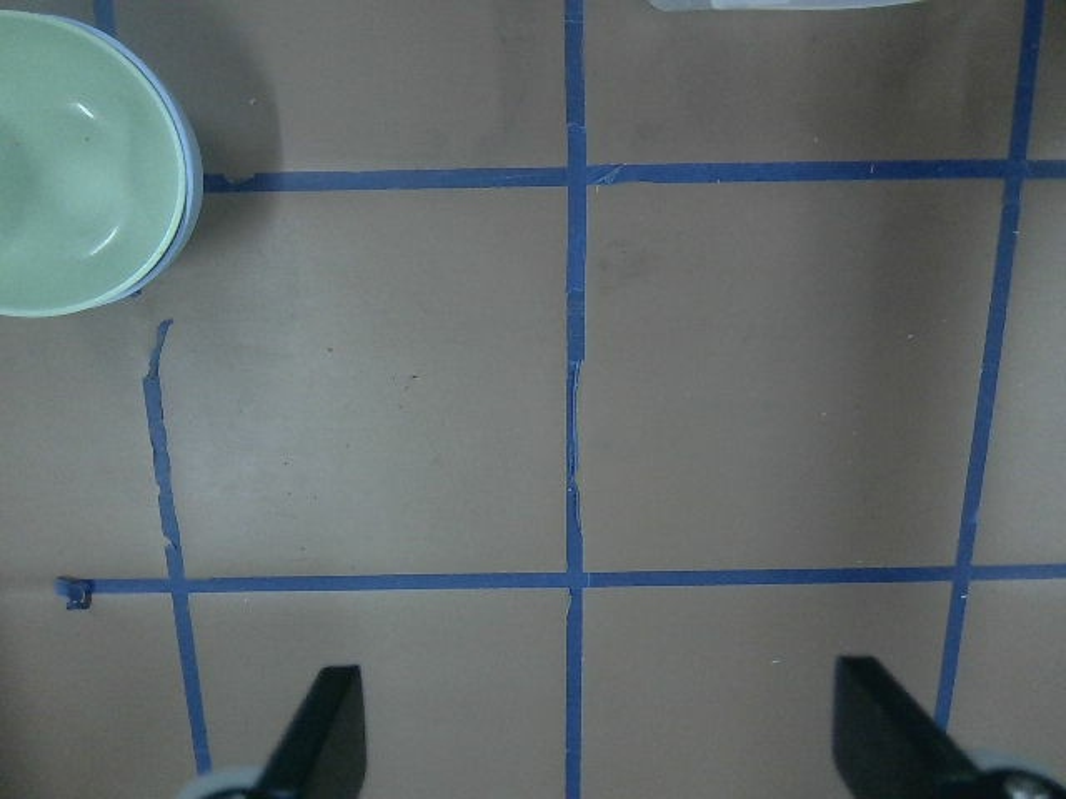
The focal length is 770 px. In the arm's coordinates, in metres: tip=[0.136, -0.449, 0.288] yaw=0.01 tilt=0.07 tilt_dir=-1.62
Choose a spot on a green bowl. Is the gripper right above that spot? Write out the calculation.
Green bowl: at (90, 145)
Spot straight below the gripper: (559, 406)
Error right in the picture ≈ -0.245 m
Error up in the picture ≈ 0.150 m
Picture right, in the arm's axes = (cos(yaw), sin(yaw)) = (cos(0.01), sin(0.01)) = (1.000, 0.010)
Picture up, in the arm's axes = (-sin(yaw), cos(yaw)) = (-0.010, 1.000)
Move = error right × picture right + error up × picture up = -0.245 × (1.000, 0.010) + 0.150 × (-0.010, 1.000) = (-0.246, 0.148) m
New position = tip + move = (0.136, -0.449) + (-0.246, 0.148) = (-0.110, -0.301) m
Length of the move = √((-0.246)² + 0.148²) = 0.287 m
Lined up (within 0.02 m)? 0.287 ≥ 0.02, so no
